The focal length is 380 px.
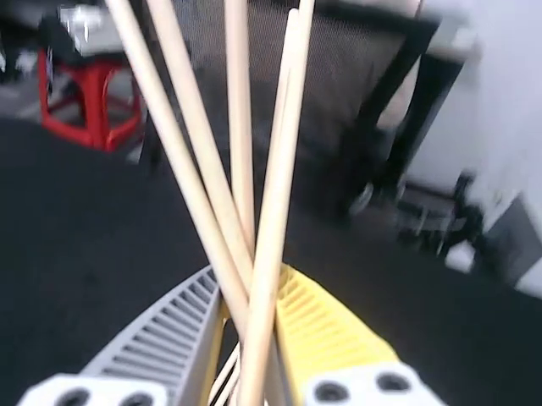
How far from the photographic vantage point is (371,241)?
1.620 ft

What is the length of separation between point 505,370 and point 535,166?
1161 mm

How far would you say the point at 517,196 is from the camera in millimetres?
1348

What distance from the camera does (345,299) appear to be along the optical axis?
16.14 inches

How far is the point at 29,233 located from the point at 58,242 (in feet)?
0.102

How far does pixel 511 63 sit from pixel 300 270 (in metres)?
1.458

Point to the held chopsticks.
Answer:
(245, 199)

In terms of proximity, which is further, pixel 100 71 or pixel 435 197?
pixel 435 197

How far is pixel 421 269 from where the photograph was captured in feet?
1.553

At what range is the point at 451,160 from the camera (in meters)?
1.723

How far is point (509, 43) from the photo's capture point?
1429mm

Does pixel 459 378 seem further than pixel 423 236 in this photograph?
No

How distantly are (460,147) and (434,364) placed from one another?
152.2cm

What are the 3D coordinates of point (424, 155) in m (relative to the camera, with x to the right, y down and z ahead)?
(0.727, -0.225, 1.807)

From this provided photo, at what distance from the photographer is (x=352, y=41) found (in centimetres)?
58.2

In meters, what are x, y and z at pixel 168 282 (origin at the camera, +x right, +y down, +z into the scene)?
(-0.101, 0.080, 0.381)

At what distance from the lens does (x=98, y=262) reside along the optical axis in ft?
1.256

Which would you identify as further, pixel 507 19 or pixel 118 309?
pixel 507 19
